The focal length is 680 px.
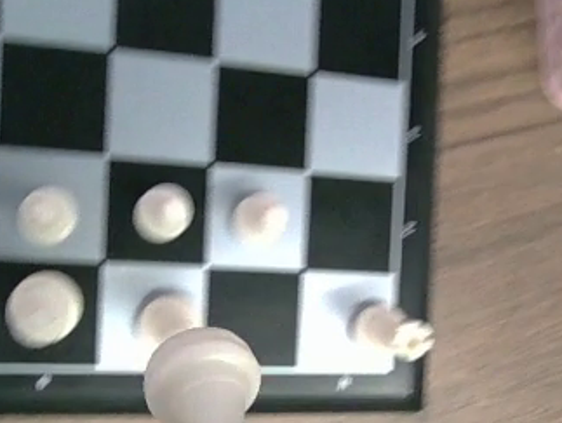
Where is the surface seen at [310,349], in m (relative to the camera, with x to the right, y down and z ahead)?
(0.009, 0.045, 0.218)

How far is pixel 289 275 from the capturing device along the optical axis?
21.7 centimetres

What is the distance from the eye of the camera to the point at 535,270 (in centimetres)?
26.1

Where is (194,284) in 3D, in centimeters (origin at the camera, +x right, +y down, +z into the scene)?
(-2.7, 2.3, 20.8)

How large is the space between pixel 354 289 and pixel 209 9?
99 millimetres

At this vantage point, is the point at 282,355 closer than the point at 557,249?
Yes

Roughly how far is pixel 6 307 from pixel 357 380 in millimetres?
113

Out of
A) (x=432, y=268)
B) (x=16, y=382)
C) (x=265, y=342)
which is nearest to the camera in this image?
(x=16, y=382)

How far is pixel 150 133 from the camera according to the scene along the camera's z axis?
20.7 cm

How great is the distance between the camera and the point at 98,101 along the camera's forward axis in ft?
0.667

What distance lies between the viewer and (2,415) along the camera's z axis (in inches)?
7.58

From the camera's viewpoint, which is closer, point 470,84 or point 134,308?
point 134,308

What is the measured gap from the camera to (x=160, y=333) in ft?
0.639

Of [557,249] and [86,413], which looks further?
[557,249]

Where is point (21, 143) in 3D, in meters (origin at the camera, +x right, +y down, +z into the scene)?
(-0.075, -0.019, 0.197)

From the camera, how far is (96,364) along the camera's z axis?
0.199 m

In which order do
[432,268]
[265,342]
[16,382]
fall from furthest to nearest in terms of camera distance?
[432,268]
[265,342]
[16,382]

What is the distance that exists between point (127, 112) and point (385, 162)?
3.32 inches

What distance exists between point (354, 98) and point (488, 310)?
0.313 ft

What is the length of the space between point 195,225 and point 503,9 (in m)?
0.144

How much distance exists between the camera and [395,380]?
22.7cm

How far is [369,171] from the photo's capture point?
0.227 m

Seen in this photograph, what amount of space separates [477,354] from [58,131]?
0.167 meters
